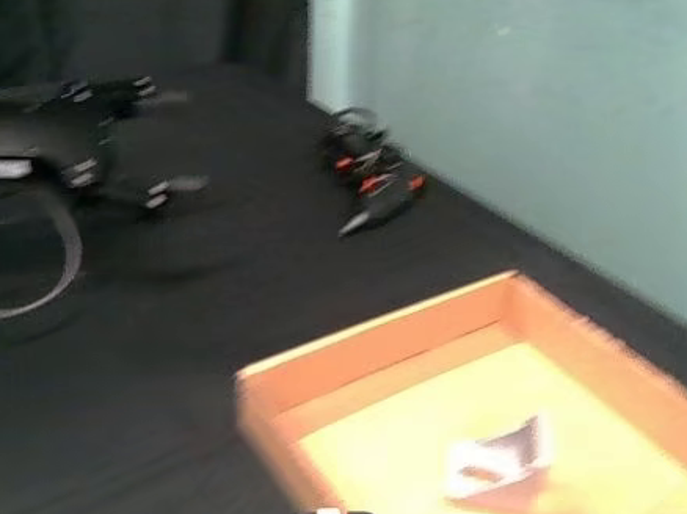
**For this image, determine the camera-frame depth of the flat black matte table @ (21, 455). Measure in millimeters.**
298 mm

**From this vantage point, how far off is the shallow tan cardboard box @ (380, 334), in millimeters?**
363 mm

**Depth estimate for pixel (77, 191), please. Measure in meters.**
0.339 m

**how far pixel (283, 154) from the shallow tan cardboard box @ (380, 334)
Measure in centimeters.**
31.8 cm

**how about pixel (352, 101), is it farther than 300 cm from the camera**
No

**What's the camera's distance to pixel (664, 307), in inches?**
30.7 in

